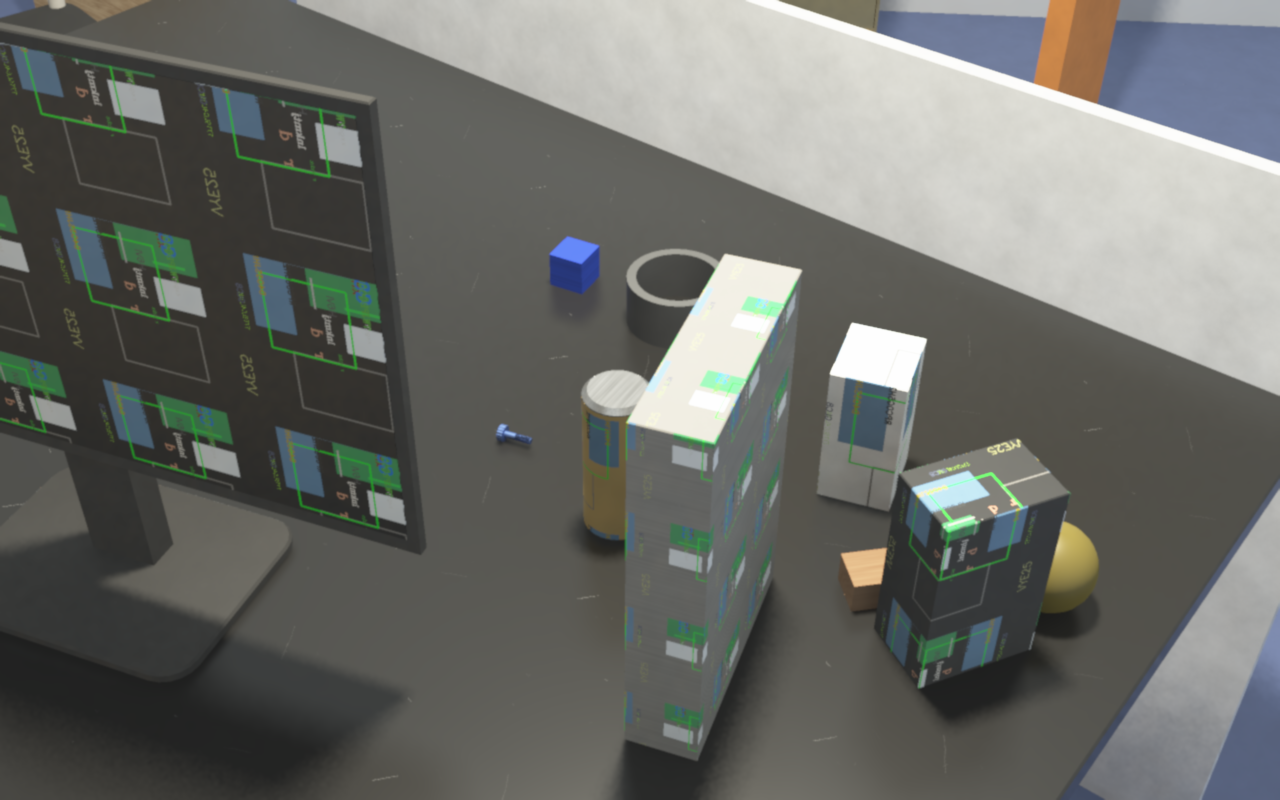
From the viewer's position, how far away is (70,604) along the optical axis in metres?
1.094

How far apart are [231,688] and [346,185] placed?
415mm

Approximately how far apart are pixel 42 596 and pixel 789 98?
0.960 metres

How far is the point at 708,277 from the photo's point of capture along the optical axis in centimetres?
139.4

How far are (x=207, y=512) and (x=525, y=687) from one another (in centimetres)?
30.8

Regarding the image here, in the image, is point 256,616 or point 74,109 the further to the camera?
point 256,616

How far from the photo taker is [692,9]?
1.689 meters

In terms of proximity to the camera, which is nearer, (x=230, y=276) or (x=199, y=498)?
(x=230, y=276)

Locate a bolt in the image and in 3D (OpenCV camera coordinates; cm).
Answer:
(506, 434), at (-11.2, 2.9, 125.0)

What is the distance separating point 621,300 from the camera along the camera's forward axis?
1419mm

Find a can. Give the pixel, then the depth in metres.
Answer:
(607, 449), 1.102 metres

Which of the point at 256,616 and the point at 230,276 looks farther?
the point at 256,616

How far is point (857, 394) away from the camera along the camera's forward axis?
1135 millimetres

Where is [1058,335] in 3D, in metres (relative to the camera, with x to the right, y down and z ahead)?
(0.388, -0.060, 1.383)

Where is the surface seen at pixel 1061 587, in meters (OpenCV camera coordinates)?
(0.302, 0.134, 1.069)

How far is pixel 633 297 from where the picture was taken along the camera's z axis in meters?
1.352

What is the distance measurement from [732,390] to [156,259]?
1.181ft

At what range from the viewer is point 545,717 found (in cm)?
103.0

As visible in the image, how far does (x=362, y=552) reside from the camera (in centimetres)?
115.3
